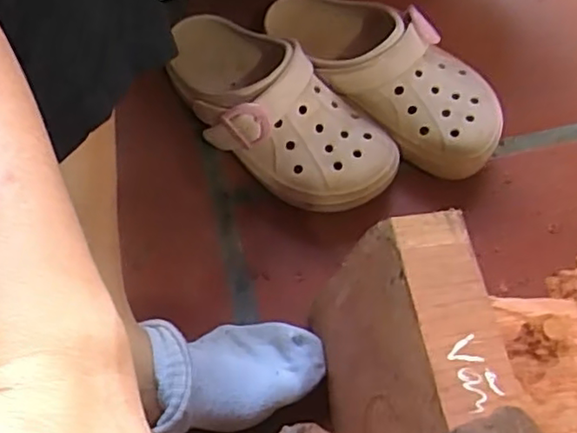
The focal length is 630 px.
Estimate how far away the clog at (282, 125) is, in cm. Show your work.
Endpoints: (179, 21), (364, 204)
Physical size ≈ 23.2 cm
Size in the image = √((364 - 179)² + (204 - 21)²) = 260 px
Distance = focal length × physical size / size in the image = 630 × 23.2 / 260 = 56.2 cm
